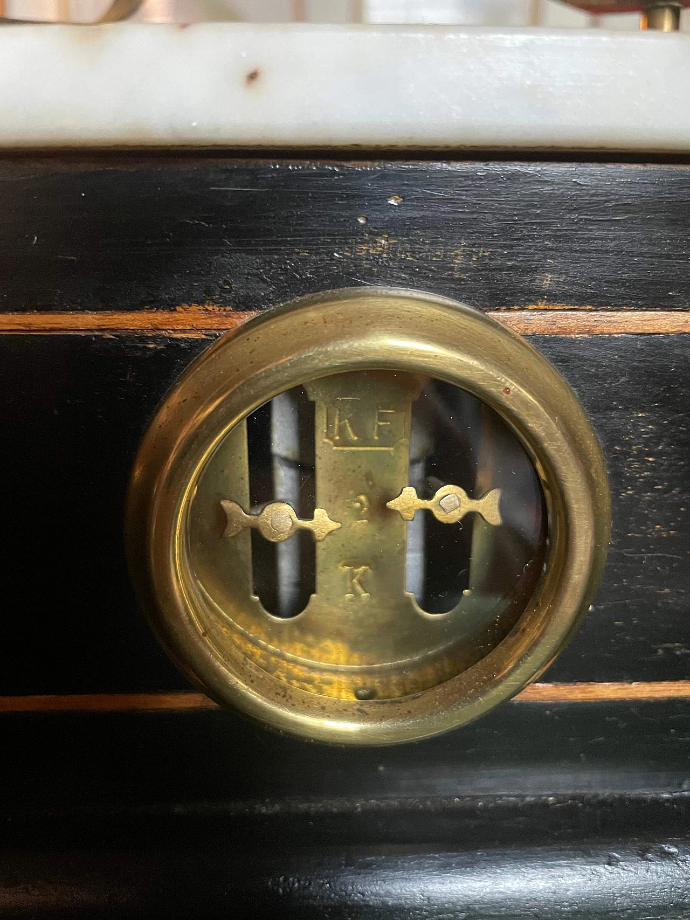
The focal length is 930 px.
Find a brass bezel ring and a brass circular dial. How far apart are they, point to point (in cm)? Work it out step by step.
Brass bezel ring: pixel (343, 351), depth ≈ 13.5 cm
Brass circular dial: pixel (370, 518), depth ≈ 15.5 cm
Offset in the image plane ≈ 2.6 cm
Depth offset = 15.5 - 13.5 = 2.0 cm
Total distance = √(offset in the image plane² + depth offset²) = √(2.6² + 2.0²) = 3.3 cm
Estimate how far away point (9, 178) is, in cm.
13.6
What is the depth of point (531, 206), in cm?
13.8
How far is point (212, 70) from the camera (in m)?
0.127
